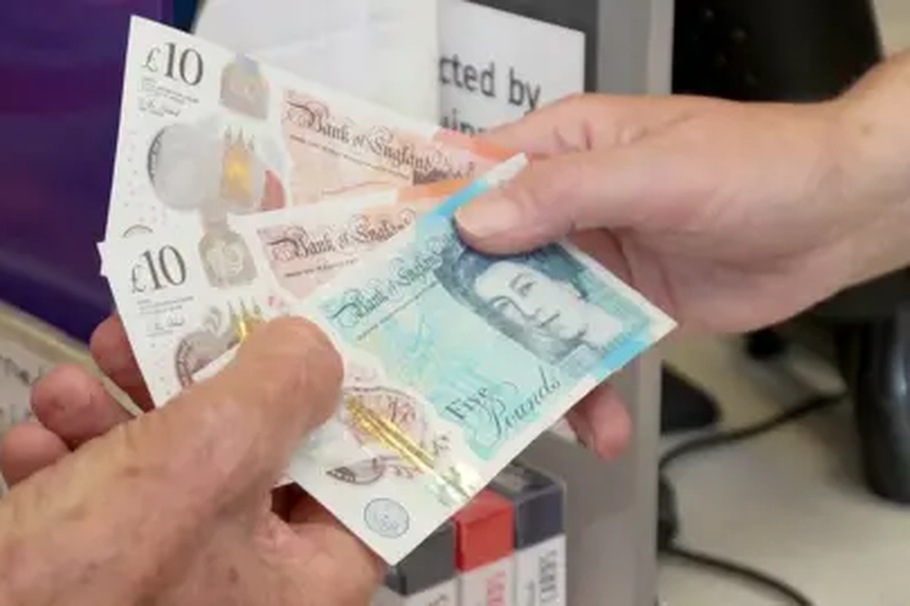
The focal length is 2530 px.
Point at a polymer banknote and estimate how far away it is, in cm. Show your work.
Position in the image: (455, 369)
Edge pixels: (306, 490), (585, 256)
Size in pixels = √((585 − 306)² + (490 − 256)²) = 364 px
Actual size ≈ 11.0 cm
Distance = focal length × actual size ÷ size in pixels = 2530 × 11.0 ÷ 364 = 76.5 cm
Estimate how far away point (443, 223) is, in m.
0.78
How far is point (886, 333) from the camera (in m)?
0.99
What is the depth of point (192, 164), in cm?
77.9
